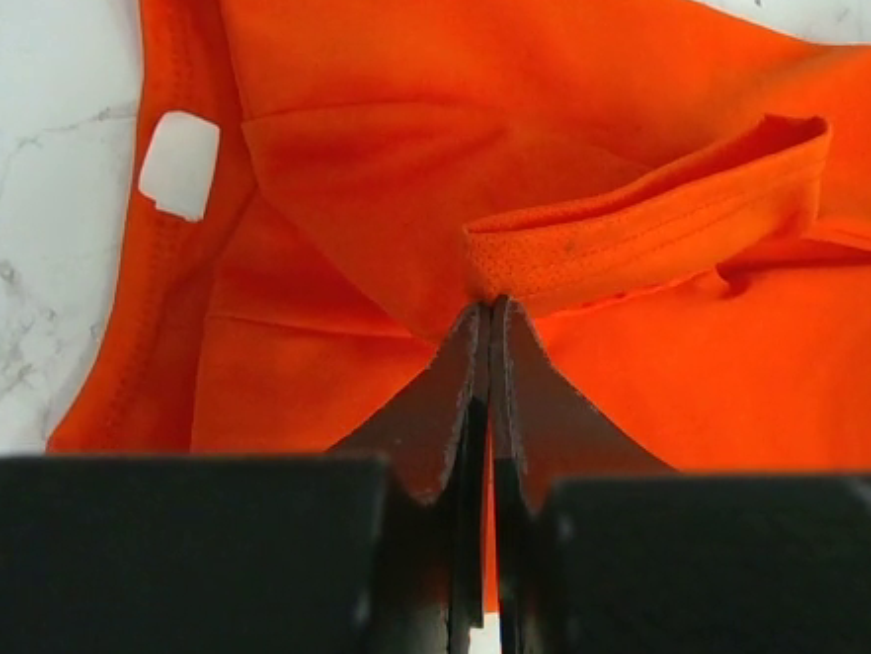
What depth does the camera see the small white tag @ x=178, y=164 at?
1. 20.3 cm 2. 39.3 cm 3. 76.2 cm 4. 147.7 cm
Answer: 1
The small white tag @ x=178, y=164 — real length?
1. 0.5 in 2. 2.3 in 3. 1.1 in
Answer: 3
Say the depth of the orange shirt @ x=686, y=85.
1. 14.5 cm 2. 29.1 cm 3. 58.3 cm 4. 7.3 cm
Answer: 2
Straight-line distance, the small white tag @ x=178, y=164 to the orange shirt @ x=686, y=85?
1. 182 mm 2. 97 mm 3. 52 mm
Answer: 1
